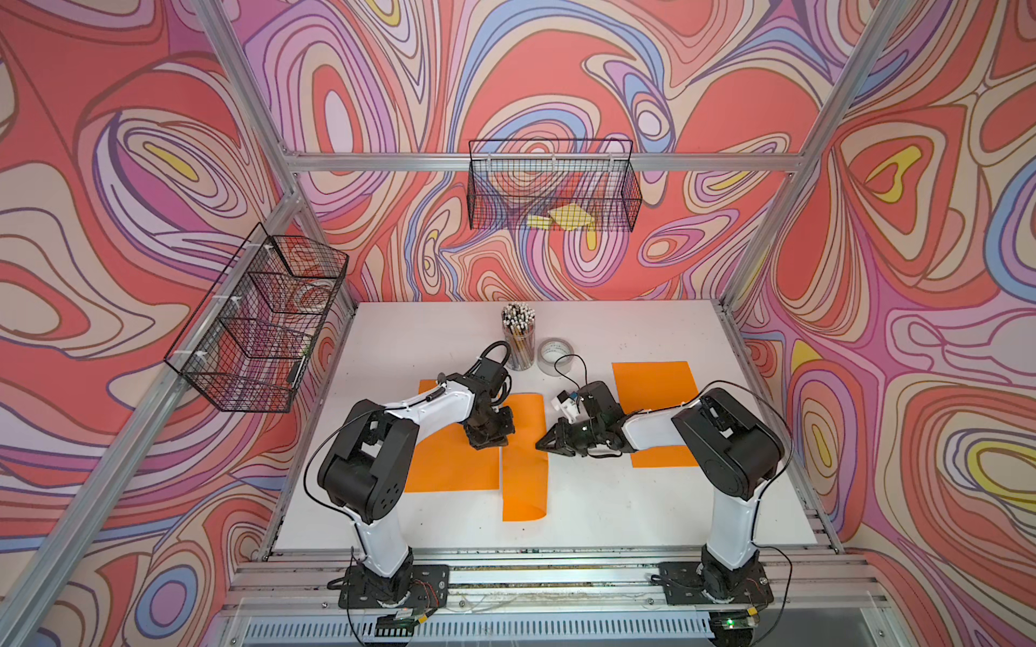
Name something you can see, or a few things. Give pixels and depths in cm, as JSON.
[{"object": "aluminium frame rail", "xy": [612, 579], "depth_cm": 77.2}, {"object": "yellow sticky notes", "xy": [570, 215], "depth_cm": 93.3}]
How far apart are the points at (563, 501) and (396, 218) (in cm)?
81.8
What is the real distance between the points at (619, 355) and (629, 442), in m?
0.419
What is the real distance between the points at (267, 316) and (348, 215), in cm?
35.6
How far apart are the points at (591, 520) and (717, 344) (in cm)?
63.7
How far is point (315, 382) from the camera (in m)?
1.076
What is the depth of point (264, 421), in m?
0.867
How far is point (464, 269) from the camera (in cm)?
118.1
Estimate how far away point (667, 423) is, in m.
0.612
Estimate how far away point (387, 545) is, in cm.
59.8
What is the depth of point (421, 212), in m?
1.040
